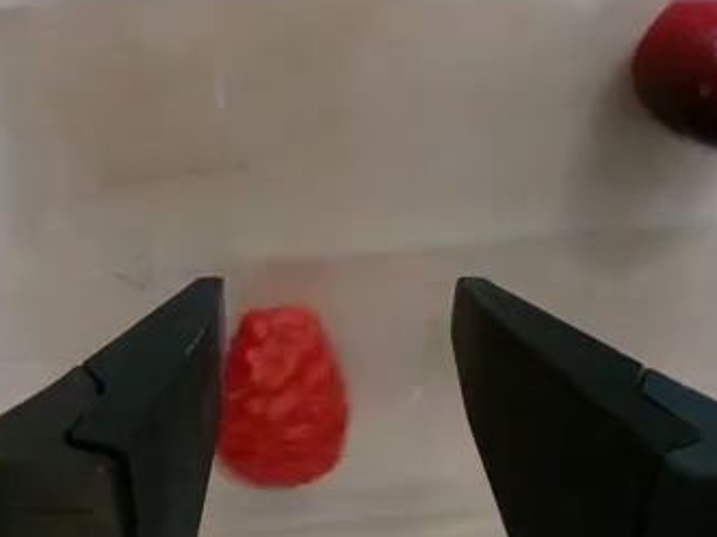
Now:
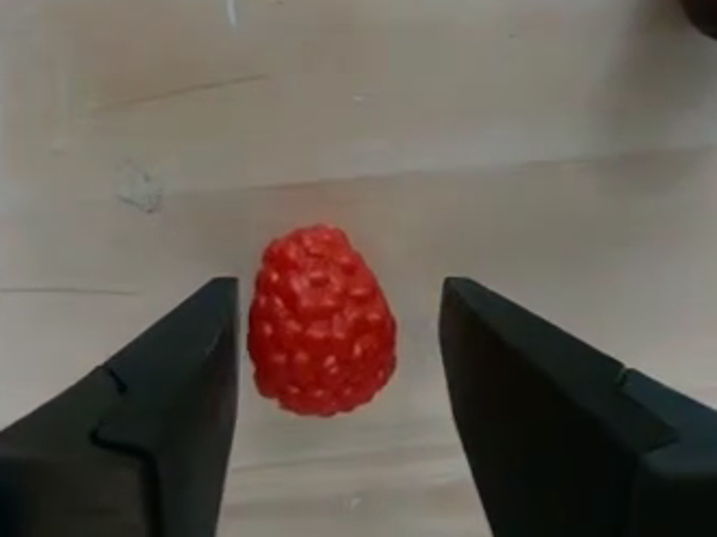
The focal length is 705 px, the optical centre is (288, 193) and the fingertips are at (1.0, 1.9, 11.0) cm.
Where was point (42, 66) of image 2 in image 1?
[44, 152]
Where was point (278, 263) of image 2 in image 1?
[246, 338]
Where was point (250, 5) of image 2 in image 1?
[238, 96]
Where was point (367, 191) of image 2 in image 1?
[344, 268]
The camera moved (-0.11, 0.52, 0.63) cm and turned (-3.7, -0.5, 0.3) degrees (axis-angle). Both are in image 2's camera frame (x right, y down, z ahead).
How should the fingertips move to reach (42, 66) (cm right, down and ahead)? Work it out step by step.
Match in image 1: (44, 152)
Lens distortion: small
Corrected for the turn = (44, 152) rotated by (3.7, 0.5, -0.3) degrees = (49, 108)
Disparity in y = 108 - 66 = 42 px
Pixels from centre = 108 - 193 = -85 px
Depth = (focal length * move down - pixels from centre * move ahead) / disparity = (705 * 0.52 - (-85) * 0.63) / 42 = (366.6 - (-53.55)) / 42 = 420.15 / 42 = 10.0 cm
Right of the camera = (x - centre x) * depth / focal length = (42 - 288) * 10.0 / 705 = -3.5 cm
Down from the camera = (y - centre y) * depth / focal length = (66 - 193) * 10.0 / 705 = -1.8 cm
Offset = (right, down, depth) - fingertips = (-3.5, -1.8, 10.0) - (1.0, 1.9, 11.0) = (-4.5, -3.7, -1.0) cm
Between the fingers? no
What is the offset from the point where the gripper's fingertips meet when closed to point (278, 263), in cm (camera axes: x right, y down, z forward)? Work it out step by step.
Match in image 1: (246, 338)
Lens distortion: small
Corrected for the turn = (246, 338) rotated by (3.7, 0.5, -0.3) degrees = (253, 291)
Disparity in y = 291 - 263 = 28 px
Pixels from centre = 291 - 193 = 98 px
Depth = (focal length * move down - pixels from centre * move ahead) / disparity = (705 * 0.52 - 98 * 0.63) / 28 = (366.6 - 61.74) / 28 = 304.86 / 28 = 10.9 cm
Right of the camera = (x - centre x) * depth / focal length = (278 - 288) * 10.9 / 705 = -0.2 cm
Down from the camera = (y - centre y) * depth / focal length = (263 - 193) * 10.9 / 705 = 1.1 cm
Offset = (right, down, depth) - fingertips = (-0.2, 1.1, 10.9) - (1.0, 1.9, 11.0) = (-1.2, -0.8, -0.1) cm
Between the fingers? yes
